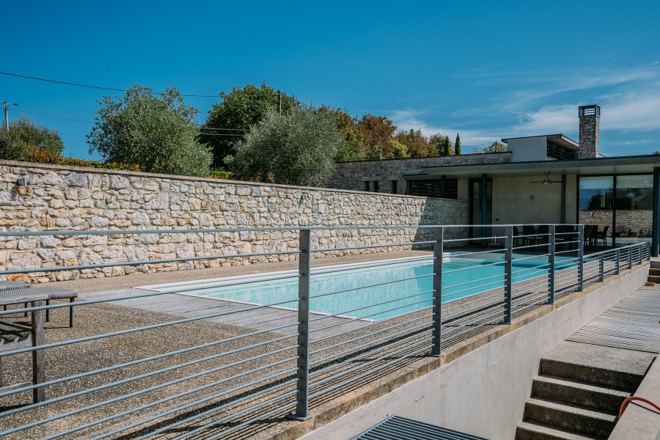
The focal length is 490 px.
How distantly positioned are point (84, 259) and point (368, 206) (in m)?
8.76

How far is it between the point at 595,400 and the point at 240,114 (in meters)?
34.5

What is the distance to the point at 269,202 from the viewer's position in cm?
1174

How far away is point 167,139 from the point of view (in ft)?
51.0

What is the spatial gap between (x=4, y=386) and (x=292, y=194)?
9.70 meters

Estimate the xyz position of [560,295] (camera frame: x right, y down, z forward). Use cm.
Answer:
(336, 109, 711)

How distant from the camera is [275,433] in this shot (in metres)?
2.39

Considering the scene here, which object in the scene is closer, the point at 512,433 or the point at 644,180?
the point at 512,433

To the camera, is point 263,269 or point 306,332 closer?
point 306,332

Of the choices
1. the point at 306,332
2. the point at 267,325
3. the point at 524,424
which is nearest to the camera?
the point at 306,332

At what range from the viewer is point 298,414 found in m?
2.60

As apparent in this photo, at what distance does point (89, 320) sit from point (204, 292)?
297 cm

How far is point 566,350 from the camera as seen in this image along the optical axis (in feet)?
20.6

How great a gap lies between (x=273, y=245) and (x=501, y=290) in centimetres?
610

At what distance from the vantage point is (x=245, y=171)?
20.8 metres

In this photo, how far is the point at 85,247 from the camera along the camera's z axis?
828 centimetres

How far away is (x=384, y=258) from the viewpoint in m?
12.8

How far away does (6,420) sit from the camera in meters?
2.51

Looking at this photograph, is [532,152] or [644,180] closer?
[644,180]

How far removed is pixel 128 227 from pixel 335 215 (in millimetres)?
6253

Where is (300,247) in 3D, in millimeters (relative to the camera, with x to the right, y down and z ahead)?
(-166, 153, 2721)

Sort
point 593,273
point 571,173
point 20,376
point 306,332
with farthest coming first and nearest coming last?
point 571,173, point 593,273, point 20,376, point 306,332

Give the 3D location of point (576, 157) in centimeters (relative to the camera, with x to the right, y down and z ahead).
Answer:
(1361, -347, 2700)
